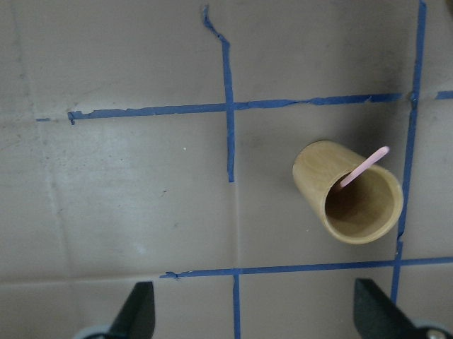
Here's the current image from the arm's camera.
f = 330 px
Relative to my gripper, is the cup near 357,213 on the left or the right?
right
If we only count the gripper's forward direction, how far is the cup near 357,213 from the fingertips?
roughly 21.5 centimeters
